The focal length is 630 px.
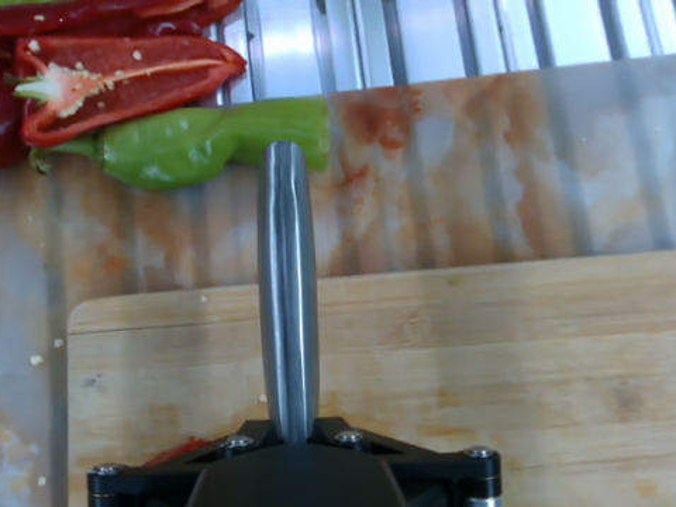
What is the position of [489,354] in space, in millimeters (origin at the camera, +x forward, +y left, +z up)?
(314, -73, -49)

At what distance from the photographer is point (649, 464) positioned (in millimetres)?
303

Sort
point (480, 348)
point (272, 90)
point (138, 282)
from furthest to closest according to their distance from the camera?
point (272, 90) → point (138, 282) → point (480, 348)

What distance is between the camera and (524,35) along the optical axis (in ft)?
1.21

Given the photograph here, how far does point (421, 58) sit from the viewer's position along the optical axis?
365 mm

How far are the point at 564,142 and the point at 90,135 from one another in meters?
0.25

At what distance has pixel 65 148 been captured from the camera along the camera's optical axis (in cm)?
32.8

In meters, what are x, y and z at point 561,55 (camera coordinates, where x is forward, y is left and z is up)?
(0.364, -0.123, 0.110)

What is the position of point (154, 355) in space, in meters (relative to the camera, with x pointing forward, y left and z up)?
(0.315, 0.092, -0.051)

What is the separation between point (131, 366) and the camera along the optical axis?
1.030 ft

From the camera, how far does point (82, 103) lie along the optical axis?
1.042ft

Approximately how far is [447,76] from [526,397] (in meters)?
0.18

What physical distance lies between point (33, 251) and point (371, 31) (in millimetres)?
227

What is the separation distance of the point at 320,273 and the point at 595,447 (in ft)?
0.51

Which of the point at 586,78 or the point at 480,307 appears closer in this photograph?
the point at 480,307

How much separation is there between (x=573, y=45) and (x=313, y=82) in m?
0.15

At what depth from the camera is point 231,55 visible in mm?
358

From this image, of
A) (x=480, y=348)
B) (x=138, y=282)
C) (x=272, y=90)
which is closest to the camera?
(x=480, y=348)

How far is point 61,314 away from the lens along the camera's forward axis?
0.34 m

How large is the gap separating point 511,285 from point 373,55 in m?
0.15

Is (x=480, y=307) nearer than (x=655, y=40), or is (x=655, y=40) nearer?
(x=480, y=307)

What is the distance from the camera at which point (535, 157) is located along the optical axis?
1.153ft
